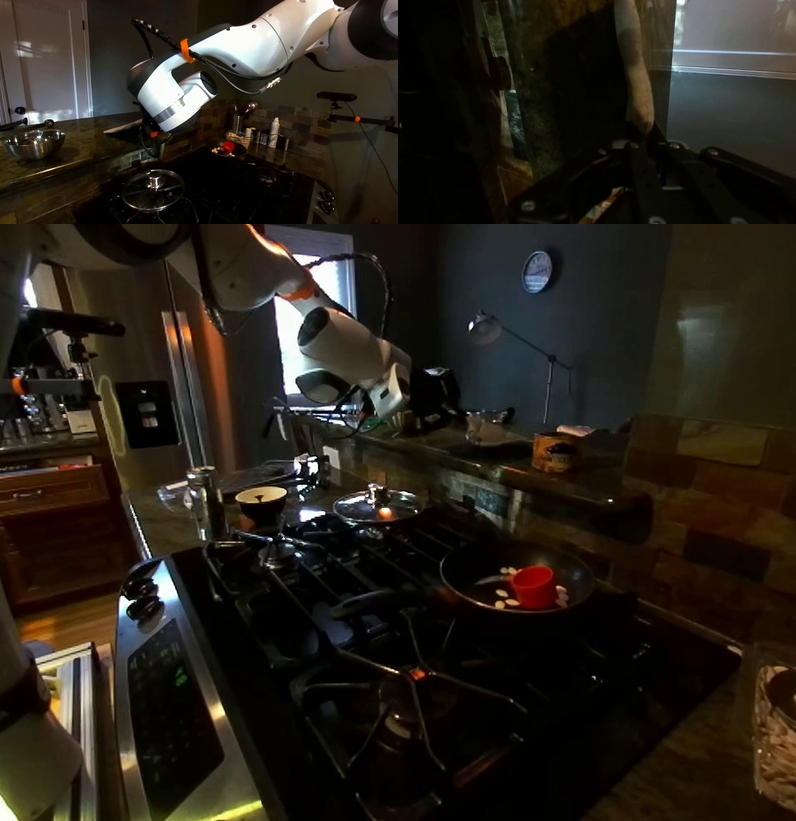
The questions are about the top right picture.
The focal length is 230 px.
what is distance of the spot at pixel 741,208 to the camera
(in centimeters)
~7 centimeters
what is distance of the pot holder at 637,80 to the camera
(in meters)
~0.16 meters
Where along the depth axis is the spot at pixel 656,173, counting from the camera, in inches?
~4 inches
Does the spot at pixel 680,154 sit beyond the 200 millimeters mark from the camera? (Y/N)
N
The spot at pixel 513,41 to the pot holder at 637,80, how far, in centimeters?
~9 centimeters
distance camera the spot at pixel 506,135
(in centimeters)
~30 centimeters
